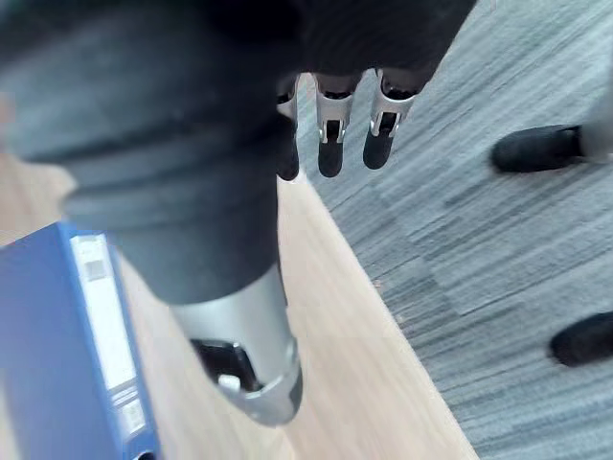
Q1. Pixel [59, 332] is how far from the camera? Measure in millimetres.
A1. 258 mm

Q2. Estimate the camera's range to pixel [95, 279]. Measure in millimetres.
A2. 261 mm

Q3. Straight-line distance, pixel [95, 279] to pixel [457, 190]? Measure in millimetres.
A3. 581 mm

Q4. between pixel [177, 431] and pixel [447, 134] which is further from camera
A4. pixel [447, 134]

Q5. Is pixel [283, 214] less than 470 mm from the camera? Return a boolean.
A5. false

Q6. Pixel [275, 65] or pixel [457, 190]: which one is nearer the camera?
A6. pixel [275, 65]

